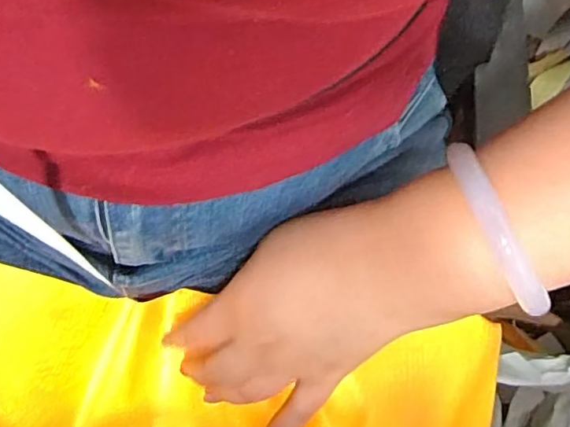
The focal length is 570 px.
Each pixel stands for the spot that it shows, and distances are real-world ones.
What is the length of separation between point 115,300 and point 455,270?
231 mm

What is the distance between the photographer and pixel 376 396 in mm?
346

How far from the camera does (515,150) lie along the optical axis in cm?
25.6

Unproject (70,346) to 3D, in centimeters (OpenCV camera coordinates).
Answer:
(-14.2, 8.7, 37.1)

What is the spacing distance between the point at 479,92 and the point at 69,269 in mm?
323

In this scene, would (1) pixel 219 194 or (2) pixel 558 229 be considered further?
(1) pixel 219 194

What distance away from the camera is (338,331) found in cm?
29.6

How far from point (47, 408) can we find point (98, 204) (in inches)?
6.79

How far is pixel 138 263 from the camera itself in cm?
32.8

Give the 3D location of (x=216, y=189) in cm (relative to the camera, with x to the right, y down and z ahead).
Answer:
(-3.6, -1.3, 29.1)

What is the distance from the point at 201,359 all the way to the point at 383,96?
0.602 ft

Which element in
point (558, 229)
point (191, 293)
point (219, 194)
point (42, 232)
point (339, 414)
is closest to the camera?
point (558, 229)

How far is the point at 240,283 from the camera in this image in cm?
31.2

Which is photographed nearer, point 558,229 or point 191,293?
point 558,229

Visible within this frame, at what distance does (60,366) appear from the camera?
1.212 feet

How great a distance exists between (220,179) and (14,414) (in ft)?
0.694

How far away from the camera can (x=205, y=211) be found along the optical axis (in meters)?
0.297

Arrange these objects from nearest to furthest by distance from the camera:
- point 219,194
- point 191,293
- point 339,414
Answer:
point 219,194
point 339,414
point 191,293

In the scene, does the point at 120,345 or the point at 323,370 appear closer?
the point at 323,370

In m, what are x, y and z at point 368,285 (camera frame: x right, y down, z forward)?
(0.038, 0.034, 0.277)

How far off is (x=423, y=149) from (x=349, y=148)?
0.104 m

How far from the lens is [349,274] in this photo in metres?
0.281

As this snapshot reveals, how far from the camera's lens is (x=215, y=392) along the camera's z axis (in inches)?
14.04
